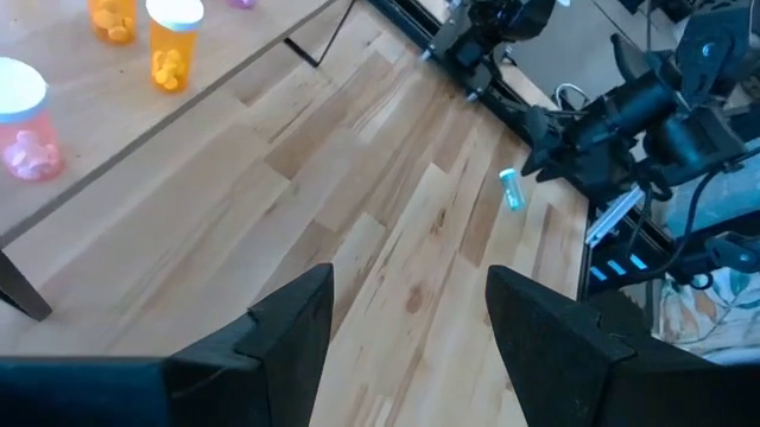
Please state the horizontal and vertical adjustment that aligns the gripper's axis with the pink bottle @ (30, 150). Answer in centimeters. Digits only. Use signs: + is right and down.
(-16.9, -2.5)
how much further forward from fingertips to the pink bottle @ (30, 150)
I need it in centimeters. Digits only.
7.4
